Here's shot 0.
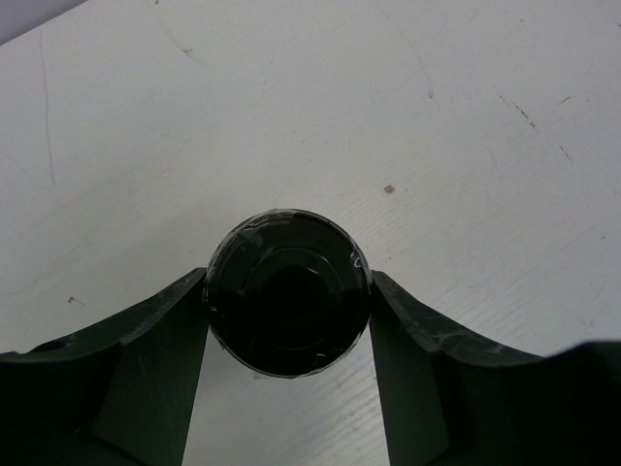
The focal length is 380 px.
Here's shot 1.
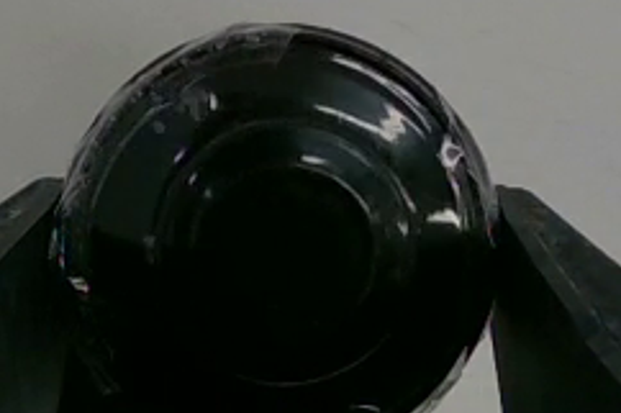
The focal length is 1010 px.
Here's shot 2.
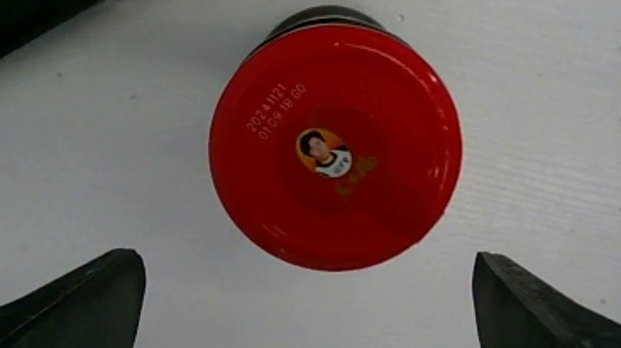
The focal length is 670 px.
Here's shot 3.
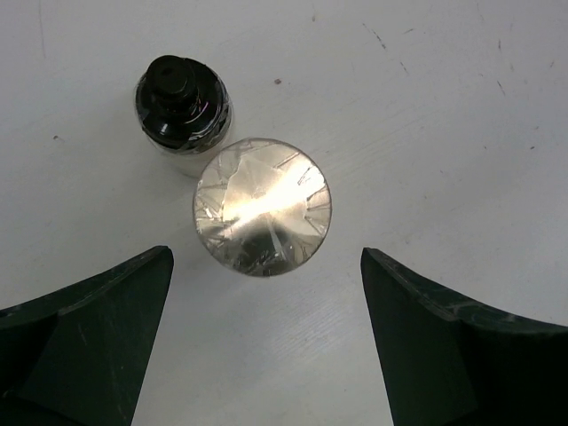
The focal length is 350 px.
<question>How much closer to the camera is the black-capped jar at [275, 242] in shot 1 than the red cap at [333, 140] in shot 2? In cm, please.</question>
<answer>4.4</answer>
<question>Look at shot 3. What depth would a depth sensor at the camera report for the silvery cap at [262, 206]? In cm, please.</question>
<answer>17.0</answer>
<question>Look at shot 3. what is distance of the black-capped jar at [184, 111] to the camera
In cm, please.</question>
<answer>20.4</answer>
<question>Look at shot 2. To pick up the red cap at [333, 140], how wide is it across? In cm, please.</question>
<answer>6.4</answer>
